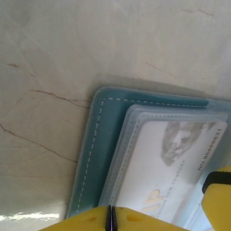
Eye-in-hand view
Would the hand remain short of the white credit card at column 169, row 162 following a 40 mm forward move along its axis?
Nope.
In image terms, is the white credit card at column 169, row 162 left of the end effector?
Nope.
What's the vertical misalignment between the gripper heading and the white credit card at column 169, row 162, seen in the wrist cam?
Approximately 17 mm up.
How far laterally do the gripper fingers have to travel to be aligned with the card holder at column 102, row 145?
I'd say 4 mm to the left.
